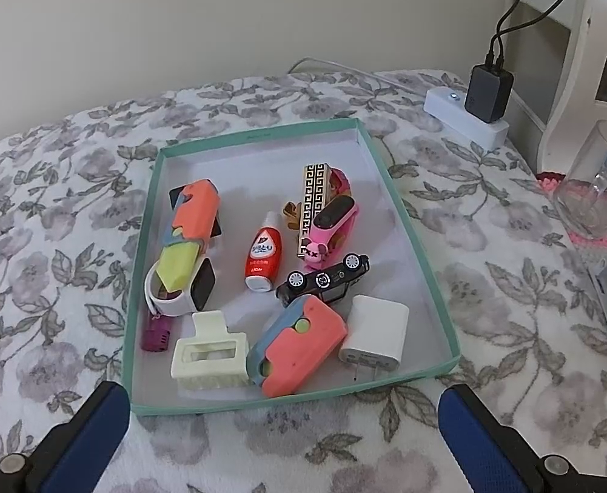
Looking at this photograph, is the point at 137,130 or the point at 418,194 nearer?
the point at 418,194

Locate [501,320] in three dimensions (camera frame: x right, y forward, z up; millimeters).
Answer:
(161, 267, -57)

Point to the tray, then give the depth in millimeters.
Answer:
(420, 248), 281 millimeters

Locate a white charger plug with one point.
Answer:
[376, 333]

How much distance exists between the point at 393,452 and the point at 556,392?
0.140 meters

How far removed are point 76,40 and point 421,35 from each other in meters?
0.594

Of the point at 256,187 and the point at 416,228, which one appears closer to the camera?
the point at 416,228

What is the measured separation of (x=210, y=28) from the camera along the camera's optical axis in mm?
521

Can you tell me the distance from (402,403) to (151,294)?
197mm

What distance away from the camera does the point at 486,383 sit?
236mm

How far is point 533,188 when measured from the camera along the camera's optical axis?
368mm

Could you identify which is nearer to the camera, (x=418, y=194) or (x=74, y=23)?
(x=418, y=194)

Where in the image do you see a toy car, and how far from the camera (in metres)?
(323, 280), 0.263 metres

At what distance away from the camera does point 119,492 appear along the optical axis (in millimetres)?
192

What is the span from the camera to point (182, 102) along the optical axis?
529 mm

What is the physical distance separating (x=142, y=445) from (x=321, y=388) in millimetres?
134

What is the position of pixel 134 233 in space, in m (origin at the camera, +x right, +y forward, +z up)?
(-0.170, 0.351, 0.015)

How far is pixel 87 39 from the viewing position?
1.630 ft

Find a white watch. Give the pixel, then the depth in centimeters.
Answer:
[181,299], 25.8 centimeters

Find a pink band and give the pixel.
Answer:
[332, 227]

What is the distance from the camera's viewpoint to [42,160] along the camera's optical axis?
47.5 centimetres

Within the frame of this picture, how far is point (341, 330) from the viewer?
23.1 cm
